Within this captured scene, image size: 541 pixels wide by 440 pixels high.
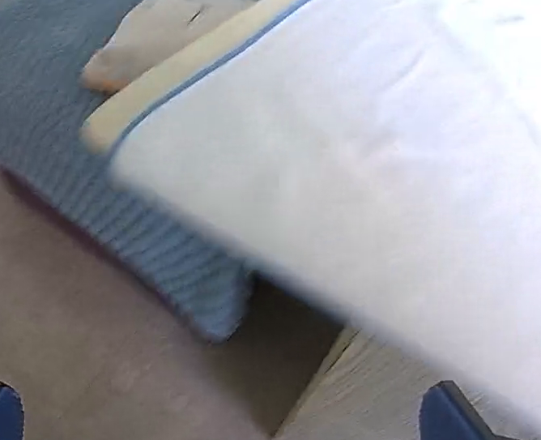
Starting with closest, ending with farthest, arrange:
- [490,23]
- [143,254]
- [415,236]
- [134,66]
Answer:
[415,236] → [490,23] → [134,66] → [143,254]

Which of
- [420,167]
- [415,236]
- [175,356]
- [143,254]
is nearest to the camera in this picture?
[415,236]

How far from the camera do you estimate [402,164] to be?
0.323 metres

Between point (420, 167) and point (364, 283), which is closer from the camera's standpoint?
point (364, 283)

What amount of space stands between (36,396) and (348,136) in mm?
830

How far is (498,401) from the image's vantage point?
23.8 centimetres

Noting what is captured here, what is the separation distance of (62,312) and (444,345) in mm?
897

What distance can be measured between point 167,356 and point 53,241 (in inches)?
14.90

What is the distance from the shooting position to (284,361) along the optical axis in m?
0.981

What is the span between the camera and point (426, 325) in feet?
0.845

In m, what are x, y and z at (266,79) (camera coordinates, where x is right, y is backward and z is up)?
(-0.001, -0.353, 0.101)

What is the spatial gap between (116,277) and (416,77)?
0.822m

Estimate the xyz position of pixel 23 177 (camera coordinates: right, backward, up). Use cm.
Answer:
(-46.1, -86.4, 8.8)

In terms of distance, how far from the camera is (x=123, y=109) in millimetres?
326

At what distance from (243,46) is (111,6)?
658 millimetres

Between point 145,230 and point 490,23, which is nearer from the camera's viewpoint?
point 490,23

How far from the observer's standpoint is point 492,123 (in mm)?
370

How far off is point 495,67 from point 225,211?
31.1 centimetres

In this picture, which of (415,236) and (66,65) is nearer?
(415,236)

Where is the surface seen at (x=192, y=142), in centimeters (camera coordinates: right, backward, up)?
(-4.7, -30.5, 4.8)

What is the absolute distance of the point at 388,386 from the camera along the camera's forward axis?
45.5 cm

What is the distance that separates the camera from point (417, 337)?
0.252 m

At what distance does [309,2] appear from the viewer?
1.418 ft
